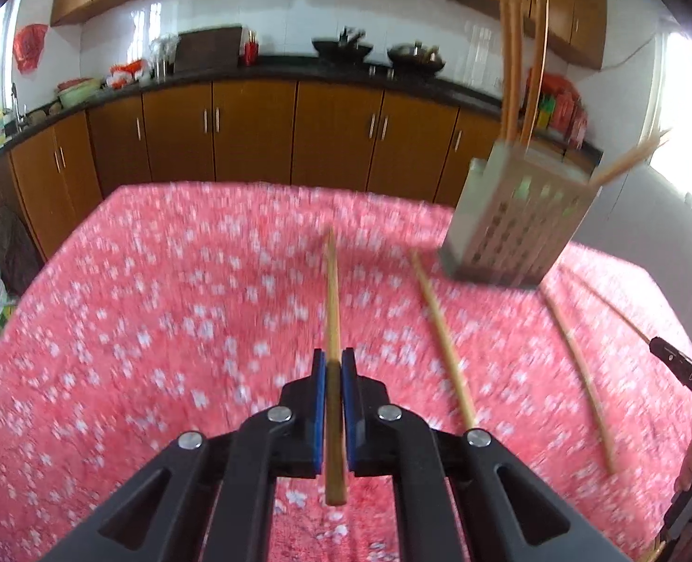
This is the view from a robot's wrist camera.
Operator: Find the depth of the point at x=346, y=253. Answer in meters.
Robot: 0.279
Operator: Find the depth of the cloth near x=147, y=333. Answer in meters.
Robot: 0.174
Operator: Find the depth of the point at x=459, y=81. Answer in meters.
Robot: 1.472
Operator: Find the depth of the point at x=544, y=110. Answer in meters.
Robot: 1.404
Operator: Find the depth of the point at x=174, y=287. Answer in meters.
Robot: 0.212
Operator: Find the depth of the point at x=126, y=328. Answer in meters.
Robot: 0.172
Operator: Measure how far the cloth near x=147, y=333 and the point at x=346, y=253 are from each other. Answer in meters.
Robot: 0.192
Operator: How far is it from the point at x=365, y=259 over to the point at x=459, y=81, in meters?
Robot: 1.919
